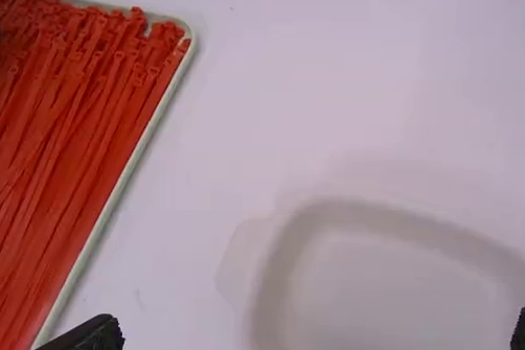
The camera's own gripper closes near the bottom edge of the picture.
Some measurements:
The lateral offset of the shallow white dish at 294,232 from the gripper fingertips is 1.9 cm to the left.
Depth-wise, along the approach, the shallow white dish at 294,232 lies in front of the fingers by 20.1 cm.
